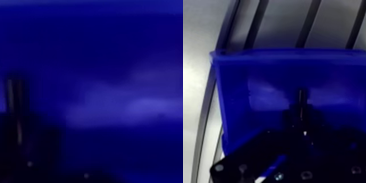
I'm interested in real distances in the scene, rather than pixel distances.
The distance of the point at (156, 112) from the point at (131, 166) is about 3 centimeters.
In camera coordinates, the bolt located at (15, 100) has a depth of 17 centimeters.
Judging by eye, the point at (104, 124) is 20 centimeters from the camera.
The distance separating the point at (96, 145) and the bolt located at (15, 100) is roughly 5 centimeters.
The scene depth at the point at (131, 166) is 21 centimeters.
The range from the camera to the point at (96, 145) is 20 centimeters.
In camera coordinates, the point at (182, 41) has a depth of 18 centimeters.
